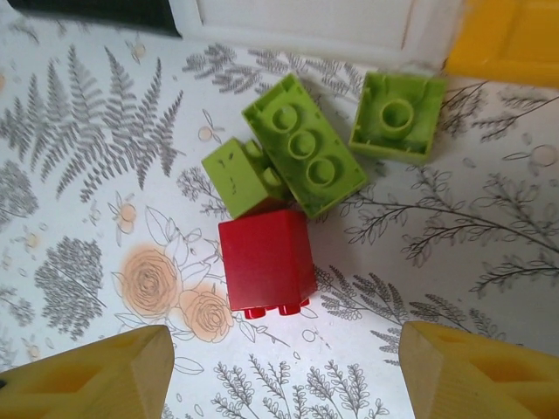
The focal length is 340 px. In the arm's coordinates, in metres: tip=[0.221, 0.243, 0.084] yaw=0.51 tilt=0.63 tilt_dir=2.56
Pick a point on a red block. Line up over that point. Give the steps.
Red block: pixel (266, 258)
Where the gripper would land: (333, 298)
Error right in the image ≈ -0.022 m
Error up in the image ≈ 0.020 m
Image right, in the arm's axes = (cos(yaw), sin(yaw)) = (cos(0.51), sin(0.51)) = (0.873, 0.488)
Image up, in the arm's axes = (-sin(yaw), cos(yaw)) = (-0.488, 0.873)
Move = error right × image right + error up × image up = -0.022 × (0.873, 0.488) + 0.020 × (-0.488, 0.873) = (-0.029, 0.007) m
New position = tip + move = (0.221, 0.243) + (-0.029, 0.007) = (0.192, 0.250) m
Distance to move = √((-0.029)² + 0.007²) = 0.030 m
Lined up before the move (within 0.02 m)? 0.030 ≥ 0.02, so no
